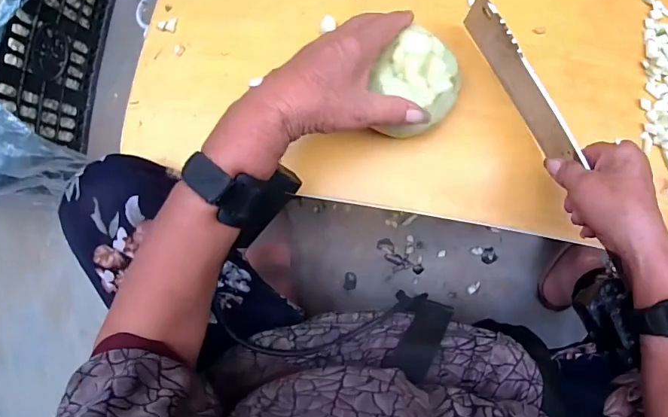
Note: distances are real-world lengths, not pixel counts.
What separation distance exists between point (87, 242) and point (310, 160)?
0.717 feet

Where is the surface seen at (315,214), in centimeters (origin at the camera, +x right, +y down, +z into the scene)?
(-3.0, 0.9, 74.2)

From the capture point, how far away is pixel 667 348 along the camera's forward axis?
0.25m

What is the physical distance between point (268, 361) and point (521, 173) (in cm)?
28.7

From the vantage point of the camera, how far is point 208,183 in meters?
0.29

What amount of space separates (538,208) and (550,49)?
0.17 metres

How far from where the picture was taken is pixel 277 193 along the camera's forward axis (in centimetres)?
35.4

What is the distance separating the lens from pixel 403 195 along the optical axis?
0.43m

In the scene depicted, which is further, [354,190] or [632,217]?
[354,190]

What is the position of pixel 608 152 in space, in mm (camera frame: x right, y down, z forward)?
(200, -49, 299)

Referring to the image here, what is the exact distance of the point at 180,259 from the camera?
286 mm

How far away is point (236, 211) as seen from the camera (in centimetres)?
30.5

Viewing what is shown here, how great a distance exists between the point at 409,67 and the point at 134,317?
0.27m

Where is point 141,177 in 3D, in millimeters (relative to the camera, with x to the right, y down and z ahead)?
(-170, -31, 383)

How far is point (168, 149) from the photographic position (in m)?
0.45

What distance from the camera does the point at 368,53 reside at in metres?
0.33

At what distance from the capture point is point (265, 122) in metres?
0.30

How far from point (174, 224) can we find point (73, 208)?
0.445ft

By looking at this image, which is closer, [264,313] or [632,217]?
[632,217]

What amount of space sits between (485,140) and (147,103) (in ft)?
1.14
